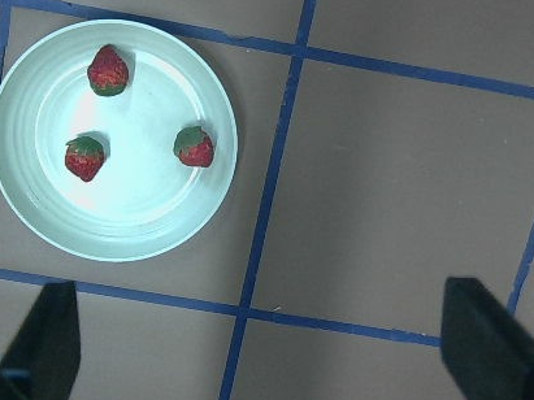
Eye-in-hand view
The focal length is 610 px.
> By how much, and which way, is the small red strawberry at (108, 74) off to the side of the gripper?
(A) 10.0 centimetres left
(B) 10.0 centimetres right
(A) 10.0 centimetres left
> By how much, and which way, is the plate at (146, 201) off to the side of the gripper?
(A) 7.8 centimetres right
(B) 7.8 centimetres left
(B) 7.8 centimetres left
> How far into the scene is the plate at (146, 201), counting from the camera?
(A) 51.2 centimetres
(B) 36.4 centimetres
(A) 51.2 centimetres
> Seen from my wrist camera, is the small red strawberry at (108, 74) above or below my line, and how far?
(A) 2.8 centimetres up
(B) 2.8 centimetres down
(A) 2.8 centimetres up
